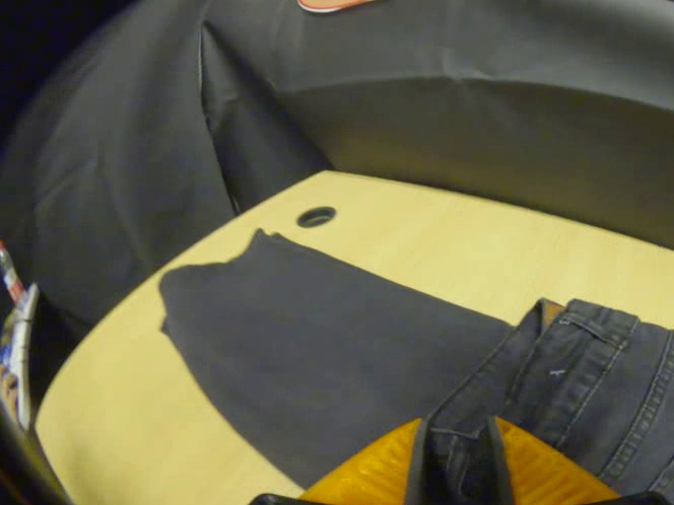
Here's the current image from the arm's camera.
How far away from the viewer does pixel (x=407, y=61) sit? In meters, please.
0.347 meters.
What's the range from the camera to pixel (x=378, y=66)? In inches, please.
15.1 inches.
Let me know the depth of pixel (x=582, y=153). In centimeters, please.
26.2 centimeters.
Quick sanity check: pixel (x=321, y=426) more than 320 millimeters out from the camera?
No.
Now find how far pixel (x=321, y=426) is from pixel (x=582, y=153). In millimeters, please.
377 millimeters.
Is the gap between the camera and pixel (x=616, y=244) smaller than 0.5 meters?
Yes.
